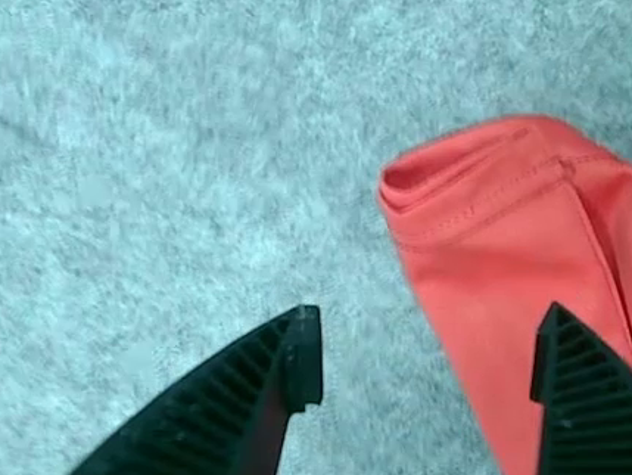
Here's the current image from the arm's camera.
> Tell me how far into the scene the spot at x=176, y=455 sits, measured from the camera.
around 92 millimetres
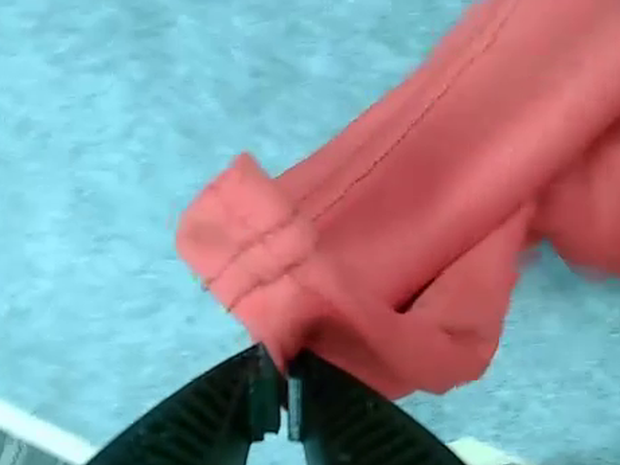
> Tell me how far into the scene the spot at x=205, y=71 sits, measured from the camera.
around 252 millimetres
